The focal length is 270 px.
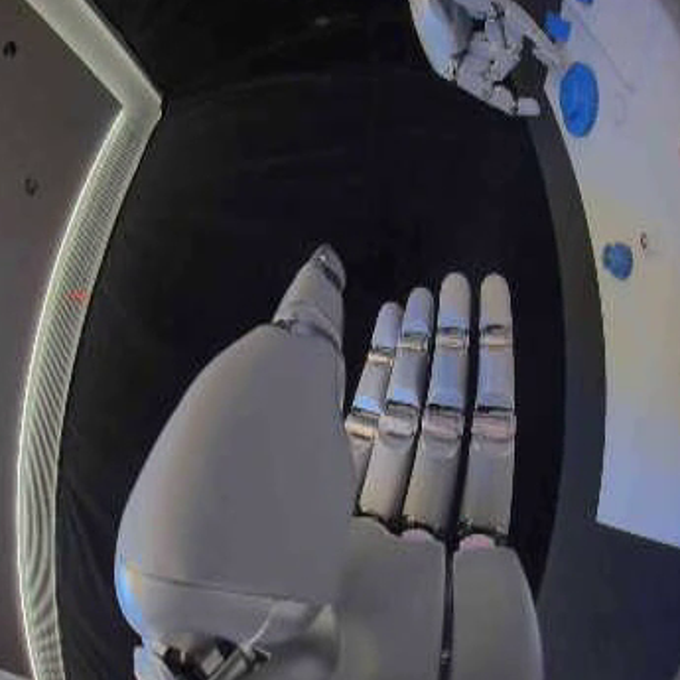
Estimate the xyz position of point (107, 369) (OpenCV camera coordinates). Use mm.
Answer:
(-780, 72, 679)

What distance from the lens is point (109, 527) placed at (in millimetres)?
536

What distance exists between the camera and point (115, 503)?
55.3 centimetres

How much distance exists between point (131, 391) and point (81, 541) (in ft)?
1.72

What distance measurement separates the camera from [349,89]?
78.8cm

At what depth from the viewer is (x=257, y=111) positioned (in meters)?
0.85

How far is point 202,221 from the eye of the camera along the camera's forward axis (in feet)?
2.45

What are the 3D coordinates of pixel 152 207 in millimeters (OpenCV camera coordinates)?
(-720, -432, 838)

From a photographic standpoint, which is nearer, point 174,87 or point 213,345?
point 213,345

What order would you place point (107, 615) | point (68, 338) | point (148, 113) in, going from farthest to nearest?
point (148, 113) > point (68, 338) > point (107, 615)

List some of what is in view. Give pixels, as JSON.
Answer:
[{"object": "board", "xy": [657, 338]}]

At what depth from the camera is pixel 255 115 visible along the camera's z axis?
0.85 metres

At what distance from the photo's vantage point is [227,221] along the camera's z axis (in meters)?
0.72

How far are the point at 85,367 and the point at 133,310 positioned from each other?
30.9 centimetres

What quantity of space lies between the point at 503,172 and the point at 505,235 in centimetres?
17.4

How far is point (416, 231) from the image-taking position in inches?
23.62

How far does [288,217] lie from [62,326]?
0.99 metres
